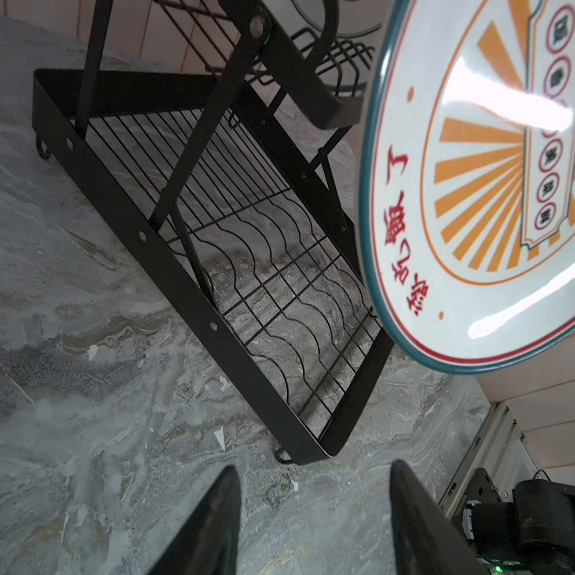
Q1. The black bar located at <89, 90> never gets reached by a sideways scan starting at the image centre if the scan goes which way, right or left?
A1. Right

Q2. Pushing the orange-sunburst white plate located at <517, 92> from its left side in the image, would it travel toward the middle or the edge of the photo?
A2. The edge

